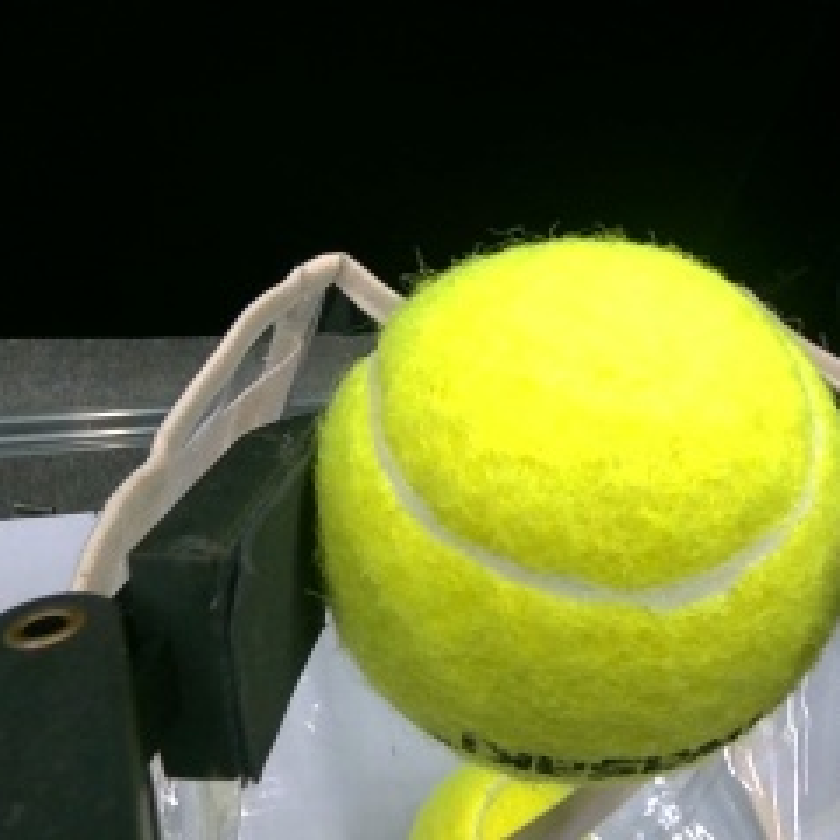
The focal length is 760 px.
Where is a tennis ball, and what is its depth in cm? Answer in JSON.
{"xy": [582, 474], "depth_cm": 5.6}
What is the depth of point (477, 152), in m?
1.146
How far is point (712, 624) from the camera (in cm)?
5.8
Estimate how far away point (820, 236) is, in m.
1.343
